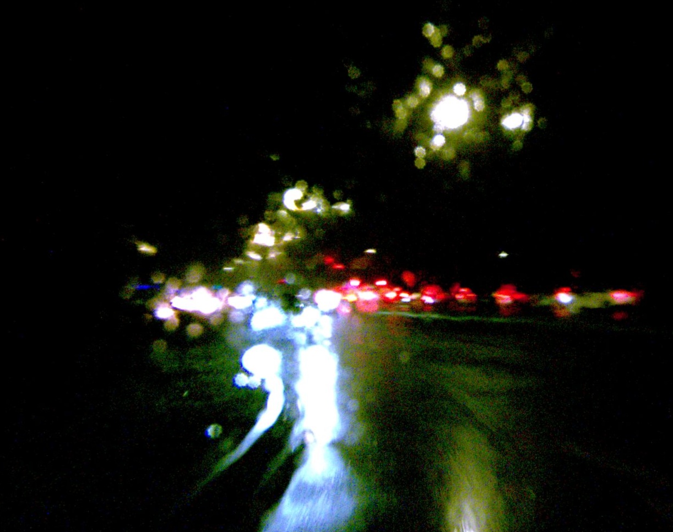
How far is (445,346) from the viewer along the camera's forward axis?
13.6m

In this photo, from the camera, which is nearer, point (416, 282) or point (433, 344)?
point (433, 344)

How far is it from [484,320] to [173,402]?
14164mm

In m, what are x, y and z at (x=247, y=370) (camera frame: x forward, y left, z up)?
(10.70, 1.68, -2.06)

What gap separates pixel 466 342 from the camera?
1293 cm

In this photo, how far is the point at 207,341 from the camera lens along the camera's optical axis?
59.0 feet

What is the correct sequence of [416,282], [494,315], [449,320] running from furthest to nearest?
[416,282] → [449,320] → [494,315]

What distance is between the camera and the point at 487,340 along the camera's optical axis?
13.4 m

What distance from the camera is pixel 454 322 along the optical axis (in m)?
21.5

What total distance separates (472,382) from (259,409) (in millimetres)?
3467

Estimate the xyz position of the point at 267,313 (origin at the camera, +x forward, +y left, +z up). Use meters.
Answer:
(17.61, 2.15, -1.57)

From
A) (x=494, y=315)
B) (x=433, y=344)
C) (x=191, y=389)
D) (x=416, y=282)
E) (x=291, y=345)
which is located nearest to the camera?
(x=191, y=389)

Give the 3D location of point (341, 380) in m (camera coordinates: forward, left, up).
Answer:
(9.74, -0.09, -2.15)

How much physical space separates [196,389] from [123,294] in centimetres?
1435

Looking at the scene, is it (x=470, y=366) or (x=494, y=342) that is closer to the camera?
(x=470, y=366)

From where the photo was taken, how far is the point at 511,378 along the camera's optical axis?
8.05 metres

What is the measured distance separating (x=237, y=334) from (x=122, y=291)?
13.9 feet

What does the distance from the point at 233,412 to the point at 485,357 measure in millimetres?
5555

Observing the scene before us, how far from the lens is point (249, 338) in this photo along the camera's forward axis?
20.0m

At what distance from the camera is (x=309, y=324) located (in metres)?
17.4

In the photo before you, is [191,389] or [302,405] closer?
[302,405]

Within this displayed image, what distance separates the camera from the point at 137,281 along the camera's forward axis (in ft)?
74.7

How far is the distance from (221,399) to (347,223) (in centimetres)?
7372
